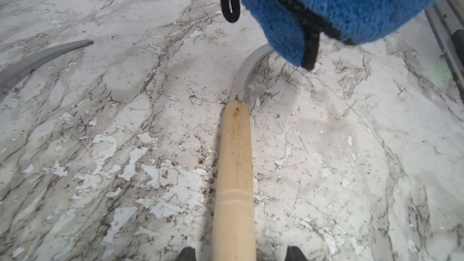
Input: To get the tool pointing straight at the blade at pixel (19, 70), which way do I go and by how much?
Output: 21.5 cm left, 6.6 cm up
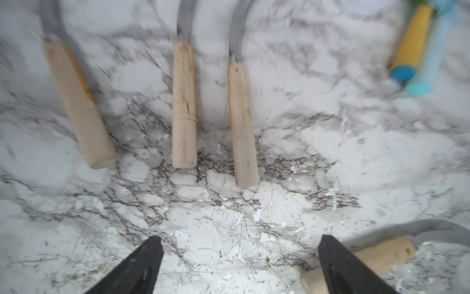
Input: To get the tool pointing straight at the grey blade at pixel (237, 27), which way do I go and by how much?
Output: 0.0 cm right, 12.2 cm up
